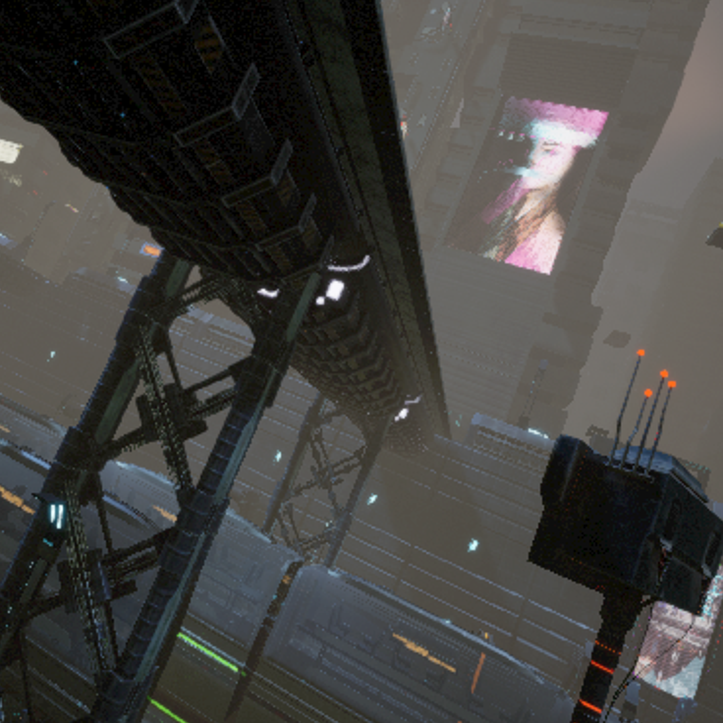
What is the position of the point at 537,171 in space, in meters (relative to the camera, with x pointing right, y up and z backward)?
(18.64, 20.94, -71.17)

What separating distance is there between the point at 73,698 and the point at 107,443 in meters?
5.40

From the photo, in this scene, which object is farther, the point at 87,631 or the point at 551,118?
the point at 551,118

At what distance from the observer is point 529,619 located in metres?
34.1

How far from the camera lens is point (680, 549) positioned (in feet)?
26.7

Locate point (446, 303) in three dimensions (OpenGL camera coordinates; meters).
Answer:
(6.27, 4.66, -50.01)

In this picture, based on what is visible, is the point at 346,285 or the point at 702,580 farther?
the point at 346,285

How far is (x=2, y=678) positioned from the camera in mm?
12597

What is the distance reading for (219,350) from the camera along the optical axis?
39.8 m

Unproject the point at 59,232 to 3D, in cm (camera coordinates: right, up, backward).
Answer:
(-3589, 1537, -6930)

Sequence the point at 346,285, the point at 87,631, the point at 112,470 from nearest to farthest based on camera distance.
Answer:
the point at 87,631
the point at 346,285
the point at 112,470

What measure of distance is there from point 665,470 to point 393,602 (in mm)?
12921

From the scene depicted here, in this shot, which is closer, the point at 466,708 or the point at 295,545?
the point at 466,708

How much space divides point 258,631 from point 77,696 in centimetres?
692

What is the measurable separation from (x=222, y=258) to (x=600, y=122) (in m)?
69.5

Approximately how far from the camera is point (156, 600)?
32.0 feet

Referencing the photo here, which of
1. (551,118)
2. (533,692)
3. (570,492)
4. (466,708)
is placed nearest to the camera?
(570,492)

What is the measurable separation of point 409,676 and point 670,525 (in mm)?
13972

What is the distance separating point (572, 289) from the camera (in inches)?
2066

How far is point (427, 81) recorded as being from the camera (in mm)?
56772

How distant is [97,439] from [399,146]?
7.29m

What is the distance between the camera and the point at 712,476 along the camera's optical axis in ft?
224

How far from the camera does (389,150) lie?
28.0ft
